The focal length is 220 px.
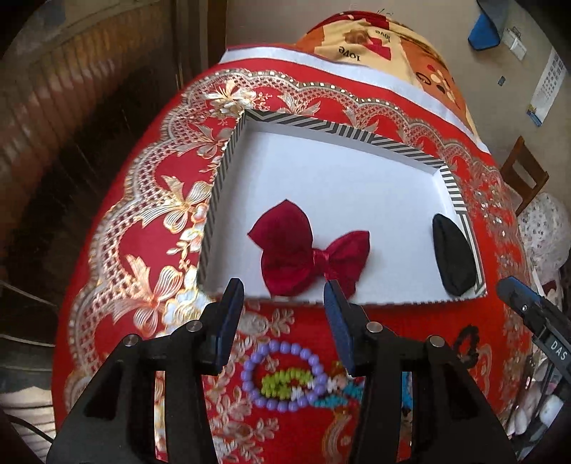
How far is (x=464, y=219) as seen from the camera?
0.238 m

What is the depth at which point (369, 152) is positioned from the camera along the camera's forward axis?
292 millimetres

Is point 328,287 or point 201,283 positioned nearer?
point 328,287

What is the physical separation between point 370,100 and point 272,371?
42.8 cm

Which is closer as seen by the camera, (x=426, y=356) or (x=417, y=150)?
(x=426, y=356)

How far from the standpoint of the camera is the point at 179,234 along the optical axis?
0.200 metres

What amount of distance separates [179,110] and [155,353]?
13.59 inches

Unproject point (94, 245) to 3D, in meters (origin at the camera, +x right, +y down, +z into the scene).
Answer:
(-0.206, 0.012, 0.176)

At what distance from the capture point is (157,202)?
21.2 cm

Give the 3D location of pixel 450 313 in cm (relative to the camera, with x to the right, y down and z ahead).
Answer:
(20.8, 9.9, 20.2)

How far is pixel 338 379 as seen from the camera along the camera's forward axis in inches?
5.95

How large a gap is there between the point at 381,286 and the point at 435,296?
8.3 centimetres

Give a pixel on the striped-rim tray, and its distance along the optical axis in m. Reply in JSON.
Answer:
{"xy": [228, 157], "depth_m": 0.214}

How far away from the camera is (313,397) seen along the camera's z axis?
138 millimetres

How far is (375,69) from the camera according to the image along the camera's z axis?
1.083ft

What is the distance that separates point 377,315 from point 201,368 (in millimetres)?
179

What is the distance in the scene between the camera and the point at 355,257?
0.191 meters

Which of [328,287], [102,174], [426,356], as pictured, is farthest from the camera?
[102,174]
